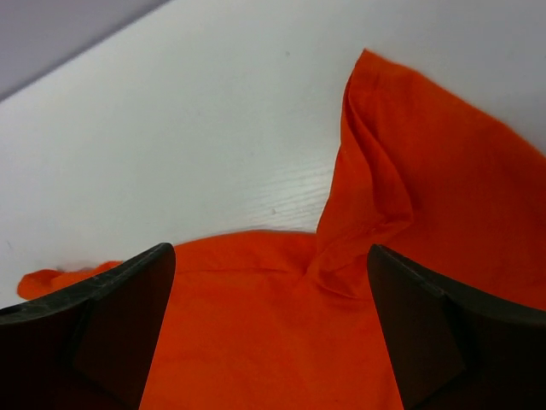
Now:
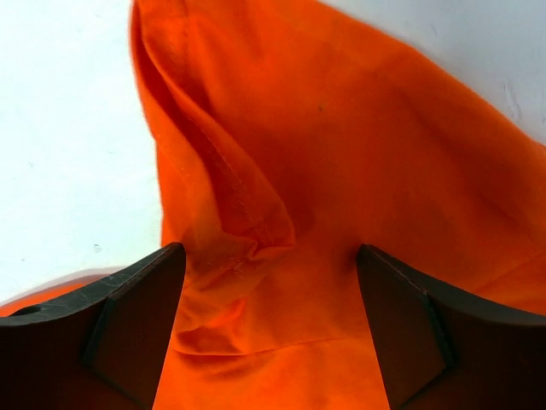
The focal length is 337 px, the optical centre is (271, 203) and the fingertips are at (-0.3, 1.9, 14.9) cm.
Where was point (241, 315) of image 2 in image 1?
[363, 268]
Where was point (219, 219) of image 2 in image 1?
[373, 201]
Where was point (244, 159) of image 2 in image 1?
[393, 170]
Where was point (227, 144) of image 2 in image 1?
[383, 159]
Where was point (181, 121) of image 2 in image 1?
[362, 143]
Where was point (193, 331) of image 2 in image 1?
[328, 271]
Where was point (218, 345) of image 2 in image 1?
[340, 286]
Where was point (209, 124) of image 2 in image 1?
[377, 148]
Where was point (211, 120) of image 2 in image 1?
[378, 146]
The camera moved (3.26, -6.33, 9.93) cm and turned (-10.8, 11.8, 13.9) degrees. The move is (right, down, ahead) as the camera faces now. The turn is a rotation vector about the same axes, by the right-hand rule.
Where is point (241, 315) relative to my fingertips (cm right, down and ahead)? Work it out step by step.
Same point in image 1: (363, 268)
Lens distortion: small
Without the rotation = (363, 268) rotated by (10.8, -11.8, -13.9) degrees = (296, 188)
Parallax in y = 188 - 315 = -127 px
Pixels from centre = 188 - 203 = -15 px
Depth = (focal length * move down - pixels from centre * move ahead) / parallax = (337 * (-6.33) - (-15) * 9.93) / (-127) = (-2133.21 - (-148.95)) / (-127) = -1984.26 / (-127) = 15.6 cm
Right of the camera = (x - centre x) * depth / focal length = (241 - 271) * 15.6 / 337 = -1.4 cm
Down from the camera = (y - centre y) * depth / focal length = (315 - 203) * 15.6 / 337 = 5.2 cm
Offset = (right, down, depth) - fingertips = (-1.4, 5.2, 15.6) - (-0.3, 1.9, 14.9) = (-1.1, 3.3, 0.7) cm
Between the fingers? no
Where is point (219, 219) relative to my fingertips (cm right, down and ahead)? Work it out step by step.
Same point in image 1: (373, 201)
Lens distortion: small
Without the rotation = (373, 201) rotated by (10.8, -11.8, -13.9) degrees = (292, 122)
Parallax in y = 122 - 219 = -97 px
Pixels from centre = 122 - 203 = -81 px
Depth = (focal length * move down - pixels from centre * move ahead) / parallax = (337 * (-6.33) - (-81) * 9.93) / (-97) = (-2133.21 - (-804.33)) / (-97) = -1328.88 / (-97) = 13.7 cm
Right of the camera = (x - centre x) * depth / focal length = (219 - 271) * 13.7 / 337 = -2.1 cm
Down from the camera = (y - centre y) * depth / focal length = (219 - 203) * 13.7 / 337 = 0.7 cm
Offset = (right, down, depth) - fingertips = (-2.1, 0.7, 13.7) - (-0.3, 1.9, 14.9) = (-1.8, -1.2, -1.2) cm
Between the fingers? maybe
